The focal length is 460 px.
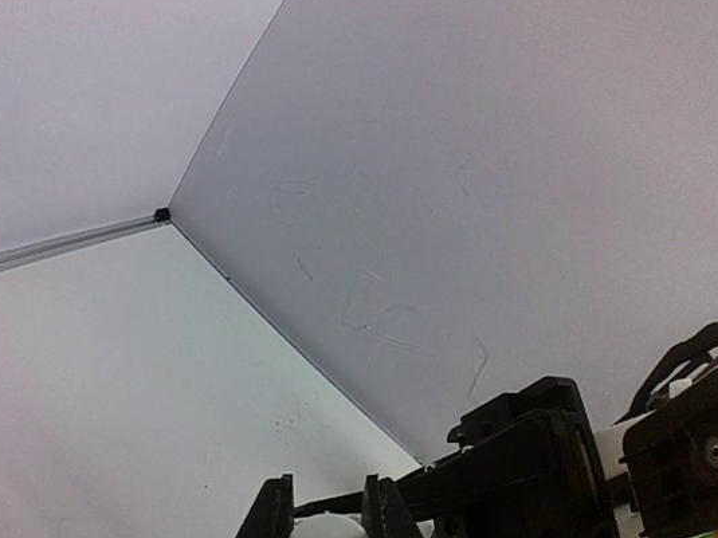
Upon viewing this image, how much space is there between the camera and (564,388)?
0.504 feet

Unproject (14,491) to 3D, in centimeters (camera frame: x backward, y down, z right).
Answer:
(-32.7, 22.6, -34.0)

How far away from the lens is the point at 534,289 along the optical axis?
0.638 m

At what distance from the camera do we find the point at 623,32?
1.637 feet

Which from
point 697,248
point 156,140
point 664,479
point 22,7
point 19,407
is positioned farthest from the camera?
point 156,140

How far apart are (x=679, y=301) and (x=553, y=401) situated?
22.18 inches

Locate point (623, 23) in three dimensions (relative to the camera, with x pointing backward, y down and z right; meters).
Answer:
(-0.495, -0.333, 0.368)

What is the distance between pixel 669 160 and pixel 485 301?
1.127 feet

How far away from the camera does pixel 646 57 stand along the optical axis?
49.6 cm

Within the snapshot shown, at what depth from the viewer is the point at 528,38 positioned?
55.4cm

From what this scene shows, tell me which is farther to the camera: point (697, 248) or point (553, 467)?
point (697, 248)

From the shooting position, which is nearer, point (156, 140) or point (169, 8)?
point (169, 8)

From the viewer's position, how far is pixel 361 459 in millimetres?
672

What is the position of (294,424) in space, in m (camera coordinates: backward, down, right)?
(-0.645, 0.230, -0.094)

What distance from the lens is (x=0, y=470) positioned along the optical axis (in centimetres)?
33.1

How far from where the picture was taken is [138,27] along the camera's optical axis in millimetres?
484

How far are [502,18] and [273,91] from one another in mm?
388

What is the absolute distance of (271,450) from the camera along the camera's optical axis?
23.12 inches

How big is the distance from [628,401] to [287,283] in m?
0.604

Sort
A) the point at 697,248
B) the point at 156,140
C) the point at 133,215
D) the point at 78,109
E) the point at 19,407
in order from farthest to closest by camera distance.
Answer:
the point at 133,215
the point at 156,140
the point at 697,248
the point at 78,109
the point at 19,407

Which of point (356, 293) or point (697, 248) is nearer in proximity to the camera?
point (697, 248)

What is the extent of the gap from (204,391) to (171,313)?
0.463 ft

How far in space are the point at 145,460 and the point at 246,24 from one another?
25.57 inches
